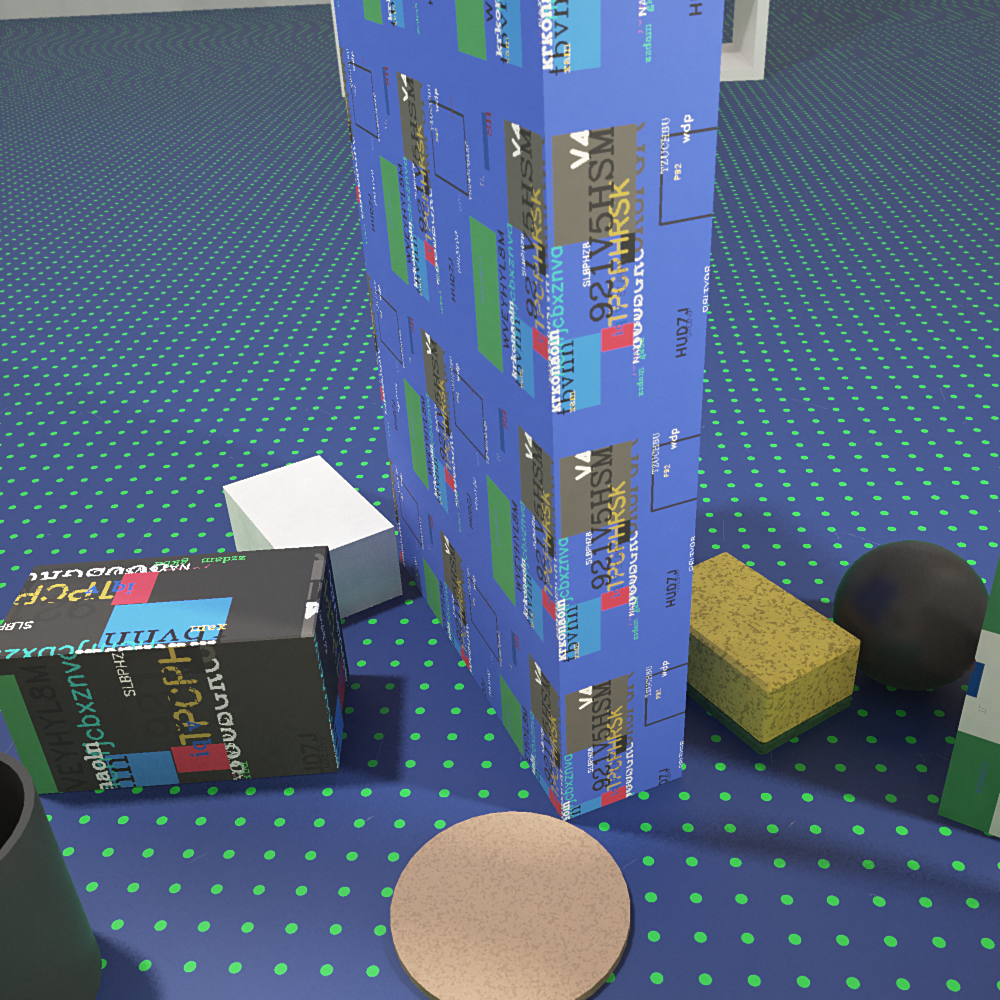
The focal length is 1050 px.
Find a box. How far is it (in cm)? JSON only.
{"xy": [175, 670], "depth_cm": 41.8}
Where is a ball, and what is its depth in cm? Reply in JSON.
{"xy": [912, 613], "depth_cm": 44.0}
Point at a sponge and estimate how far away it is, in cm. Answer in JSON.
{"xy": [764, 656], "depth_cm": 44.5}
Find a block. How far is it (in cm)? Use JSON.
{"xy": [319, 519], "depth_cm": 54.6}
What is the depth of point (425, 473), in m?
0.49
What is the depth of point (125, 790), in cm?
45.0
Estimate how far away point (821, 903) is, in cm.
38.5
